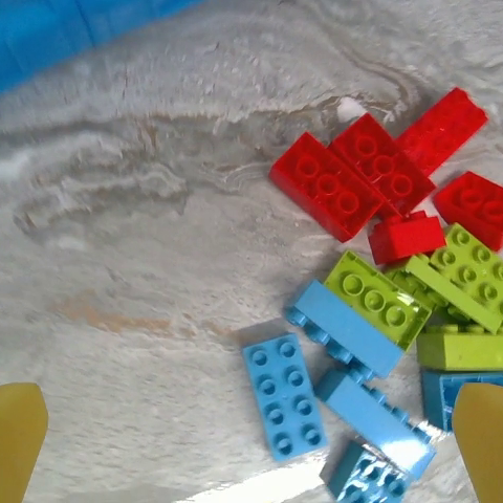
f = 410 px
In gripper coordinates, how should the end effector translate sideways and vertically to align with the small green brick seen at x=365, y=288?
2.8 inches to the right, 2.2 inches down.
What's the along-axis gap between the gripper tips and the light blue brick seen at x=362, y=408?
Approx. 3.6 inches.
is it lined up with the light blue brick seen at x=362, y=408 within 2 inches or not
No.
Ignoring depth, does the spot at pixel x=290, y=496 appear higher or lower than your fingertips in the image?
Lower.
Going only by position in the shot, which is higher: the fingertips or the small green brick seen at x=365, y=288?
The small green brick seen at x=365, y=288.
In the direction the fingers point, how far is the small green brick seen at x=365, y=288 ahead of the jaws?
Approx. 5.9 inches.
